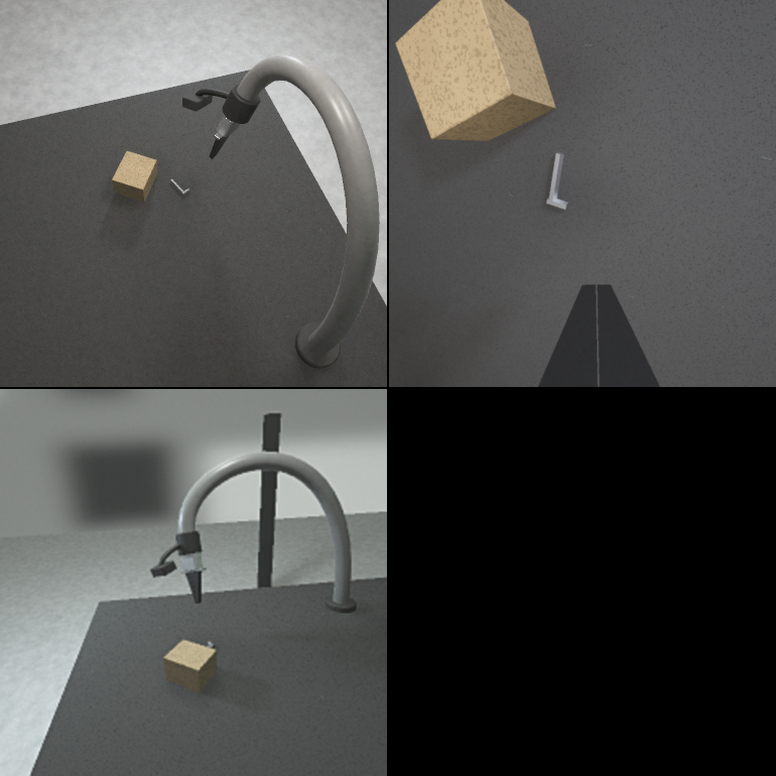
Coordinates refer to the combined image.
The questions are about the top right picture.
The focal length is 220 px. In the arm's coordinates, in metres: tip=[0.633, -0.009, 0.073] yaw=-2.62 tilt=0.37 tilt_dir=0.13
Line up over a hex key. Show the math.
Hex key: pixel (555, 184)
Where the gripper would land: (628, 229)
Gap right in the picture ≈ -0.071 m
Gap up in the picture ≈ 0.042 m
Picture right, in the arm's axes = (cos(yaw), sin(yaw)) = (cos(-2.62), sin(-2.62)) = (-0.867, -0.498)
Picture up, in the arm's axes = (-sin(yaw), cos(yaw)) = (0.498, -0.867)
Move = gap right × picture right + gap up × picture up = -0.071 × (-0.867, -0.498) + 0.042 × (0.498, -0.867) = (0.082, -0.001) m
New position = tip + move = (0.633, -0.009) + (0.082, -0.001) = (0.715, -0.010) m
Distance to move = √(0.082² + (-0.001)²) = 0.082 m
Already lined up (within 0.02 m)? 0.082 ≥ 0.02, so no
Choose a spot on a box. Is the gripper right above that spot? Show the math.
Box: pixel (474, 69)
Where the gripper would land: (628, 229)
Gap right in the picture ≈ -0.100 m
Gap up in the picture ≈ 0.130 m
Picture right, in the arm's axes = (cos(yaw), sin(yaw)) = (cos(-2.62), sin(-2.62)) = (-0.867, -0.498)
Picture up, in the arm's axes = (-sin(yaw), cos(yaw)) = (0.498, -0.867)
Move = gap right × picture right + gap up × picture up = -0.100 × (-0.867, -0.498) + 0.130 × (0.498, -0.867) = (0.151, -0.063) m
New position = tip + move = (0.633, -0.009) + (0.151, -0.063) = (0.784, -0.072) m
Distance to move = √(0.151² + (-0.063)²) = 0.164 m
Lined up (within 0.02 m)? 0.164 ≥ 0.02, so no
